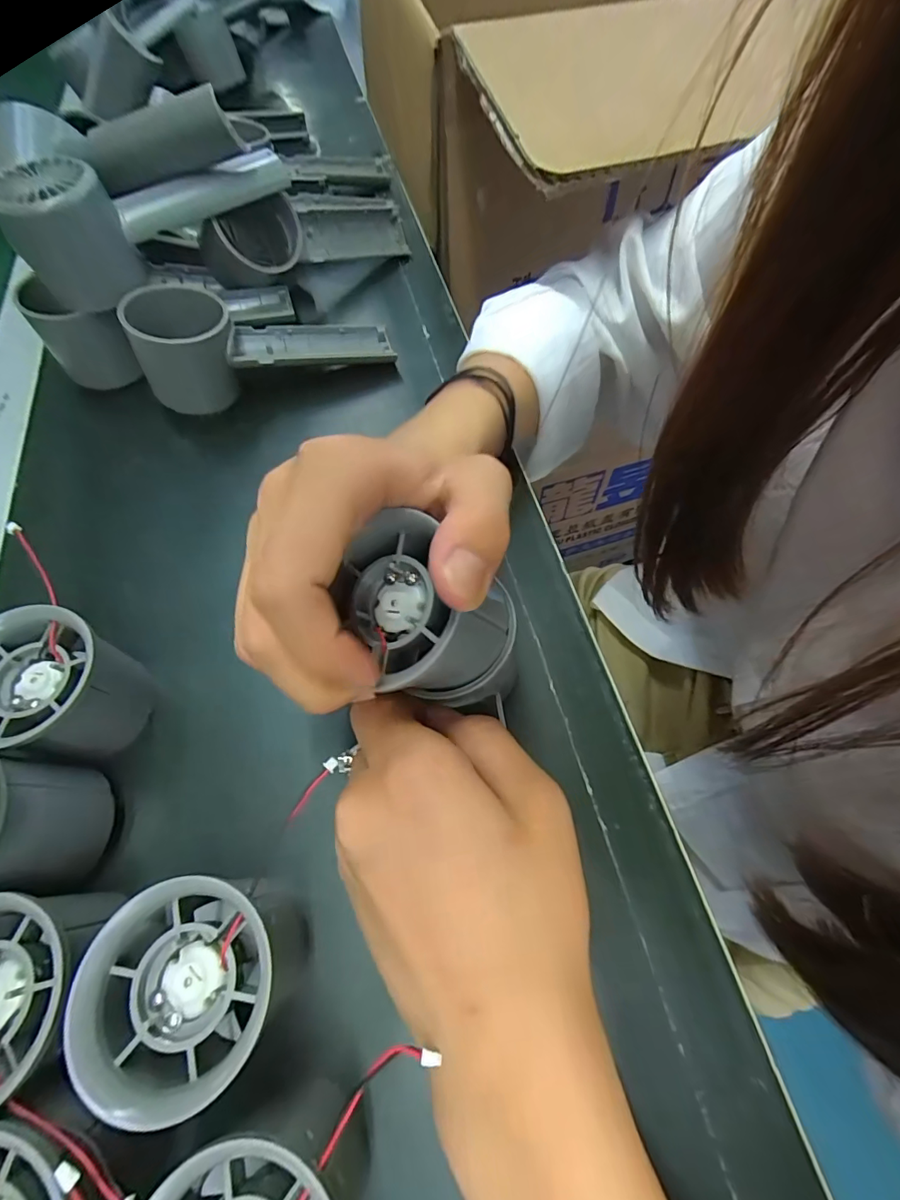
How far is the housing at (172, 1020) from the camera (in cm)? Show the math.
Edges: (262, 883), (102, 1124)
Physical size ≈ 9.7 cm
Size in pixels = √((262 - 102)² + (1124 - 883)²) = 289 px
Focal length ≈ 480 px
Distance = focal length × physical size / size in pixels = 480 × 9.7 / 289 = 16.1 cm
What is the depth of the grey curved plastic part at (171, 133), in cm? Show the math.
Edges: (94, 169), (228, 119)
Physical size ≈ 8.8 cm
Size in pixels = √((228 - 94)² + (169 - 119)²) = 143 px
Distance = focal length × physical size / size in pixels = 480 × 8.8 / 143 = 29.5 cm
